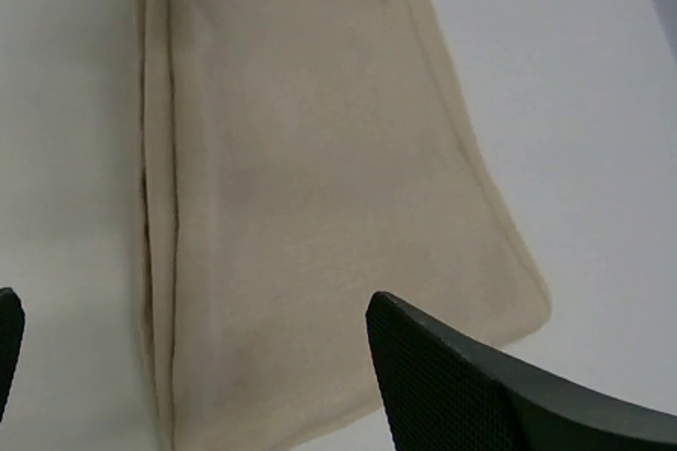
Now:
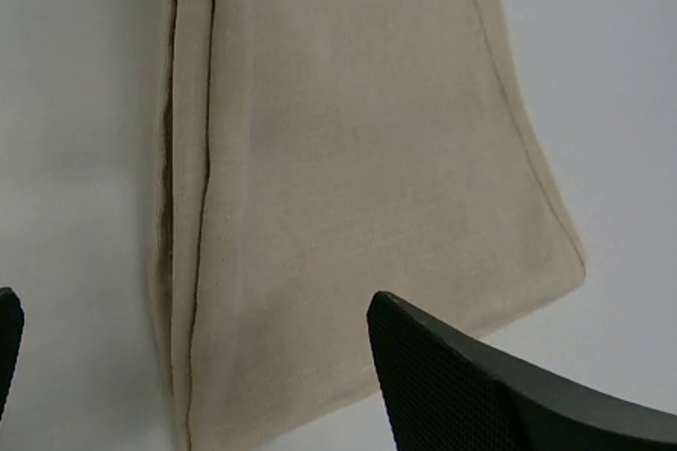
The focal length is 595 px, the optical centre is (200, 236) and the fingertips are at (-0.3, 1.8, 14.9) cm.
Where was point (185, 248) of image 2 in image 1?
[162, 292]
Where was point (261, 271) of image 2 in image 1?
[238, 312]
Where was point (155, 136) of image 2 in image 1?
[135, 200]
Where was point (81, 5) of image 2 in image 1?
[67, 96]
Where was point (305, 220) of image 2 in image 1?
[276, 266]
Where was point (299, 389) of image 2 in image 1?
[277, 416]
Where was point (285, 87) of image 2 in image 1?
[254, 152]
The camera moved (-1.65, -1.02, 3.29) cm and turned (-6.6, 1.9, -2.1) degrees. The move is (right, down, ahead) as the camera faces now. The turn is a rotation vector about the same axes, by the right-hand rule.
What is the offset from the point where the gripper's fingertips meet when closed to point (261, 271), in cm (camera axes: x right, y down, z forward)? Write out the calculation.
Same point in image 1: (238, 312)
Lens distortion: small
Without the rotation = (238, 312) rotated by (6.6, -1.9, 2.1) degrees = (216, 244)
Parallax in x = 216 − 261 = -45 px
Pixels from centre = 216 − 200 = 16 px
Depth = (focal length × move right − pixels from centre × move ahead) ÷ parallax = (595 × (-1.65) − 16 × 3.29) ÷ (-45) = (-981.75 − 52.64) ÷ (-45) = -1034.39 ÷ (-45) = 23.0 cm
Right of the camera = (x − centre x) × depth ÷ focal length = (261 − 200) × 23.0 ÷ 595 = 2.4 cm
Down from the camera = (y − centre y) × depth ÷ focal length = (271 − 236) × 23.0 ÷ 595 = 1.4 cm
Offset = (right, down, depth) − fingertips = (2.4, 1.4, 23.0) − (-0.3, 1.8, 14.9) = (2.7, -0.4, 8.1) cm
Would closing now pinch that exact spot? no
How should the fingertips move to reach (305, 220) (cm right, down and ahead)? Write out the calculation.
Same point in image 1: (276, 266)
Lens distortion: small
Without the rotation = (276, 266) rotated by (6.6, -1.9, 2.1) degrees = (256, 200)
Parallax in x = 256 − 305 = -49 px
Pixels from centre = 256 − 200 = 56 px
Depth = (focal length × move right − pixels from centre × move ahead) ÷ parallax = (595 × (-1.65) − 56 × 3.29) ÷ (-49) = (-981.75 − 184.24) ÷ (-49) = -1165.99 ÷ (-49) = 23.8 cm
Right of the camera = (x − centre x) × depth ÷ focal length = (305 − 200) × 23.8 ÷ 595 = 4.2 cm
Down from the camera = (y − centre y) × depth ÷ focal length = (220 − 236) × 23.8 ÷ 595 = -0.6 cm
Offset = (right, down, depth) − fingertips = (4.2, -0.6, 23.8) − (-0.3, 1.8, 14.9) = (4.5, -2.4, 8.9) cm
Would closing now pinch that exact spot? no
